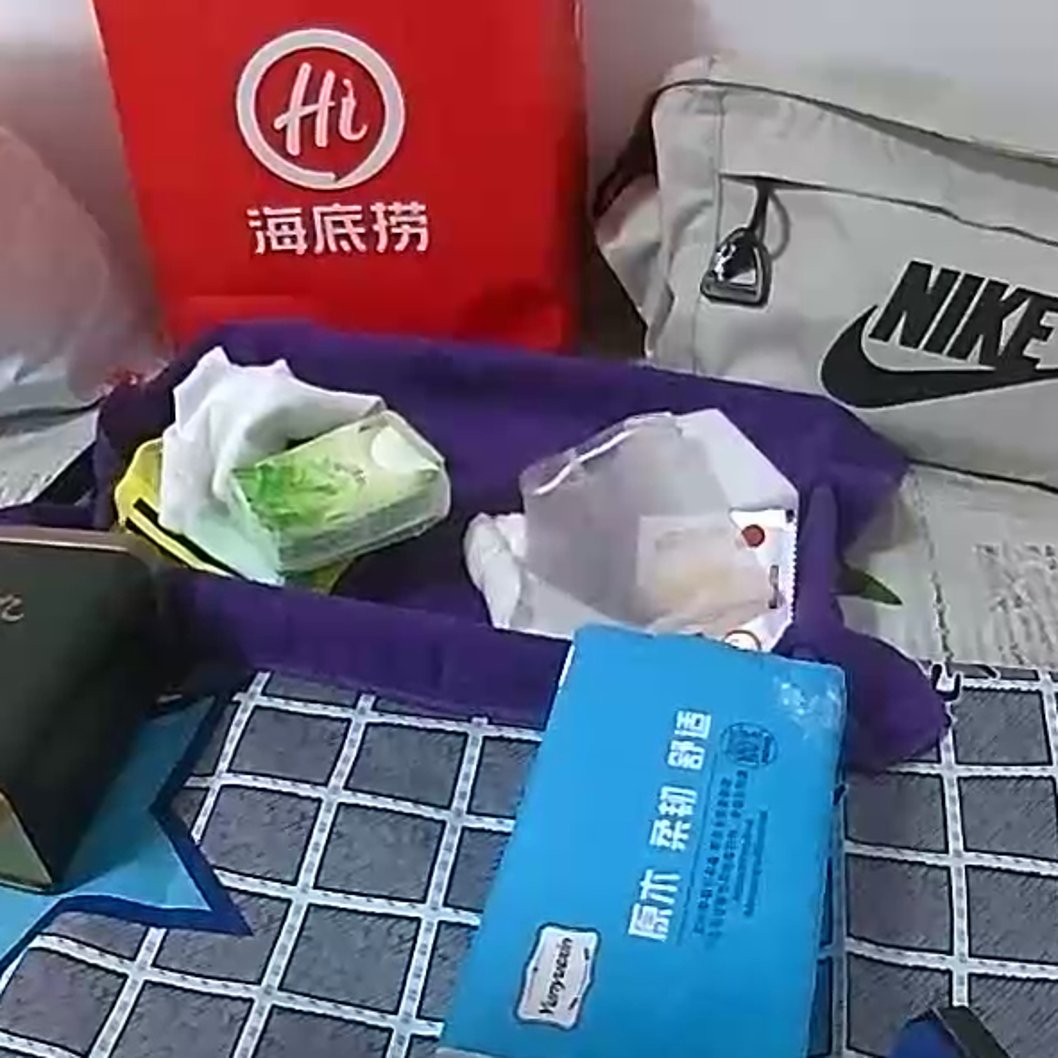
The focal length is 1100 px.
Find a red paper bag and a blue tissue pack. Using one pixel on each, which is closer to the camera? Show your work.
Red paper bag: pixel (341, 61), depth ≈ 46.3 cm
Blue tissue pack: pixel (629, 1014), depth ≈ 24.8 cm
Compare the depths: 24.8 < 46.3
Closer to the camera: blue tissue pack
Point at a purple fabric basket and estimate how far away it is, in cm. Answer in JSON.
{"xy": [400, 627], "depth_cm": 38.7}
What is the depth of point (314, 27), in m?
0.453
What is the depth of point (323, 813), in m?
0.373
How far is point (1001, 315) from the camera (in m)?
0.442
